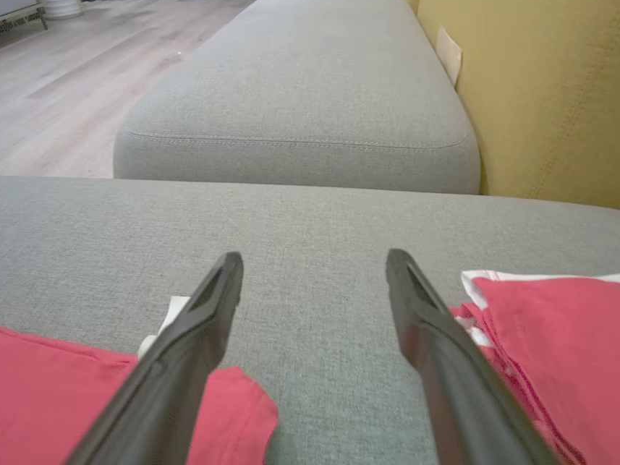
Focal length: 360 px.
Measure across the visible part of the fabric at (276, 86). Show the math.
Actual span ~ 49.7 cm
Endpoints: (159, 81), (453, 94)
Apparent span = sqrt((453 - 159)**2 + (94 - 81)**2) = 294 px
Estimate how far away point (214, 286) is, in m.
0.094
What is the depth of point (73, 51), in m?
2.016
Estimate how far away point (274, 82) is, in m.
0.568
